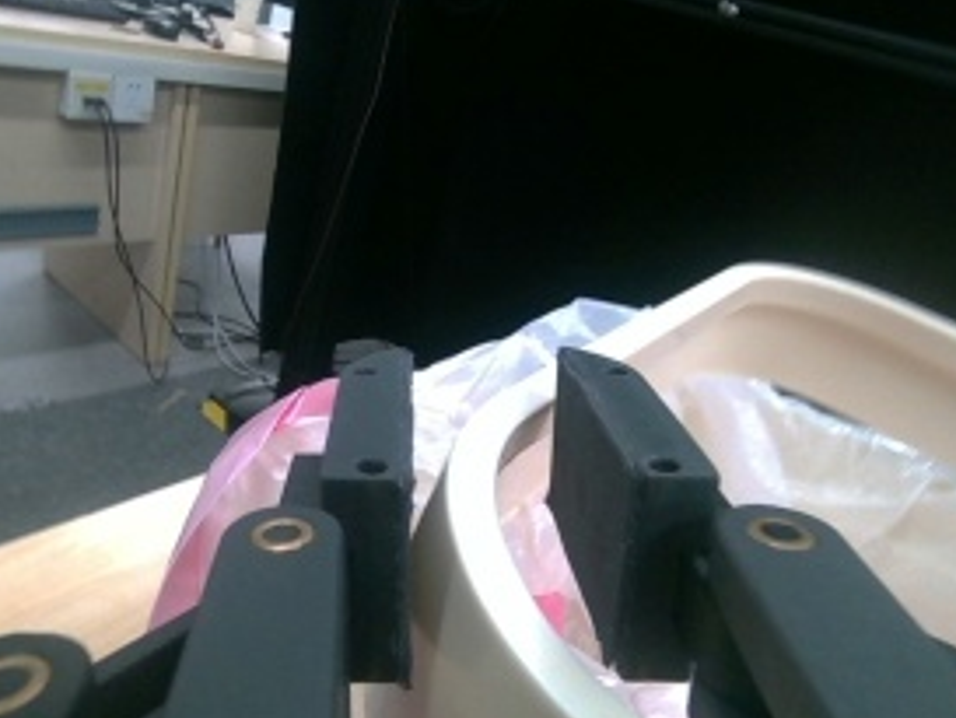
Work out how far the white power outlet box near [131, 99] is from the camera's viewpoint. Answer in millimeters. ~1399 millimeters
